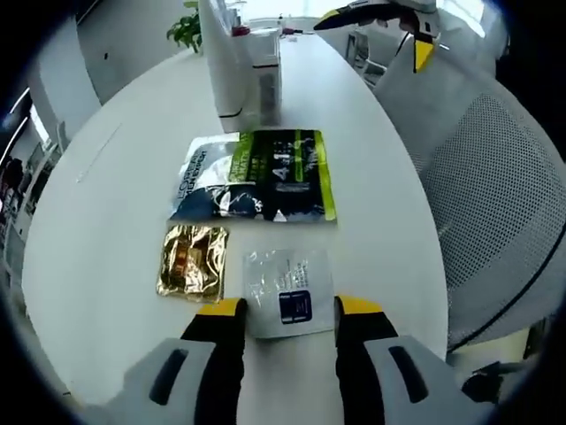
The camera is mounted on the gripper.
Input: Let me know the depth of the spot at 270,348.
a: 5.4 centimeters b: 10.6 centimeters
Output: b
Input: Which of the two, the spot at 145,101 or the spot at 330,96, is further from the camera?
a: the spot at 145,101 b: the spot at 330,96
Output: a
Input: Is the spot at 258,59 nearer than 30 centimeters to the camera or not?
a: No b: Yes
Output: b
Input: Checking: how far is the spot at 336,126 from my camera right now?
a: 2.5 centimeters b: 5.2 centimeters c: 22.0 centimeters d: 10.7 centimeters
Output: c
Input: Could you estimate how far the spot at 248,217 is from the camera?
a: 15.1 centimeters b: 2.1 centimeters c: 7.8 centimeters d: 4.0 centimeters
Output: a
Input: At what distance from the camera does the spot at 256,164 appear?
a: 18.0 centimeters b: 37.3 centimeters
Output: a
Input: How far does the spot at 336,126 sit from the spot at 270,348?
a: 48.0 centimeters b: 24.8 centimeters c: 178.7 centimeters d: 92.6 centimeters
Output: b
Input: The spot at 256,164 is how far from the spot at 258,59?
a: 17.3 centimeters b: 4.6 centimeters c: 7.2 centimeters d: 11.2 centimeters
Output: d
